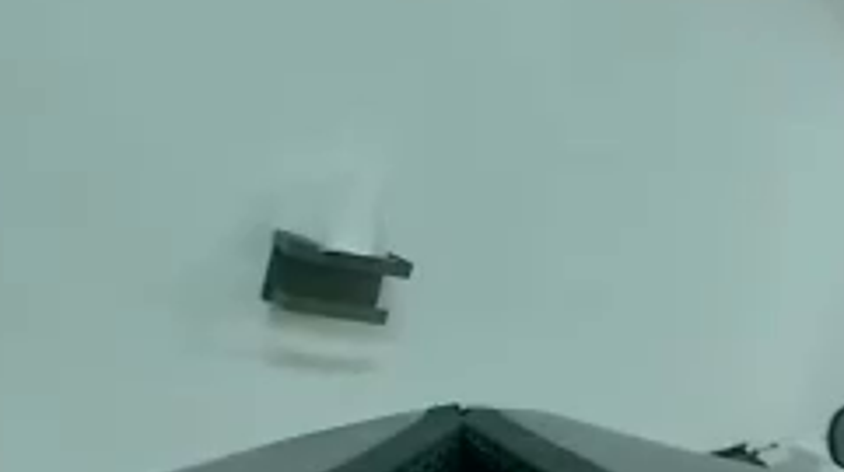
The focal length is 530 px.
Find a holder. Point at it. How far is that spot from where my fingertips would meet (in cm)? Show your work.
Where the fingertips would meet: pixel (492, 409), depth ≈ 11.0 cm
Holder: pixel (337, 281), depth ≈ 71.3 cm
Ahead = object depth − fingertip depth = 71.3 − 11.0 = 60.3 cm
Right of the fingertips ≈ -17.1 cm
Down from the fingertips ≈ 10.6 cm
Total distance = √(ahead² + right² + down²) = √(60.3² + (-17.1)² + 10.6²) = 63.6 cm
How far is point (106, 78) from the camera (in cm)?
57.7
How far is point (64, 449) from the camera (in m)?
0.543
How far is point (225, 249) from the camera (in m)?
0.660
